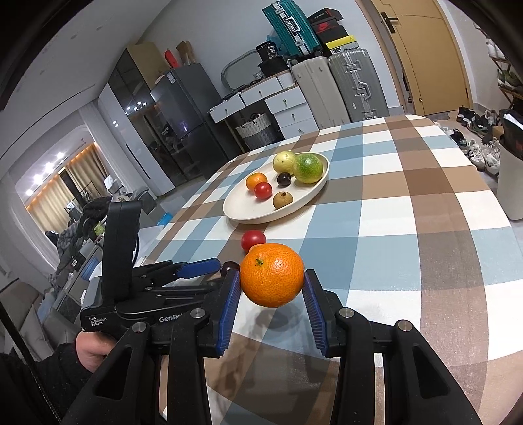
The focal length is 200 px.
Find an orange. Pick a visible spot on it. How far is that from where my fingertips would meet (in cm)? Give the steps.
Where the fingertips would meet: pixel (272, 281), depth ≈ 12.9 cm
Orange: pixel (271, 270), depth ≈ 11.1 cm
Ahead = object depth - fingertip depth = 11.1 - 12.9 = -1.8 cm
Right of the fingertips ≈ -0.1 cm
Down from the fingertips ≈ -1.2 cm
Straight-line distance = √(ahead² + right² + down²) = √((-1.8)² + (-0.1)² + (-1.2)²) = 2.2 cm
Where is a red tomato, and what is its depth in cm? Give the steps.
Pixel: (251, 238)
Edge pixels: (240, 244), (263, 233)
Apparent size = √((263 - 240)² + (244 - 233)²) = 25 px
Actual size ≈ 3.2 cm
Depth = focal length · actual size / apparent size = 200 · 3.2 / 25 = 25.6 cm
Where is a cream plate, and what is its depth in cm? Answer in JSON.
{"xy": [242, 207], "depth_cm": 36.8}
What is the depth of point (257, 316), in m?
0.186
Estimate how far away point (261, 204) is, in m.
0.345
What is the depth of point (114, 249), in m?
0.121
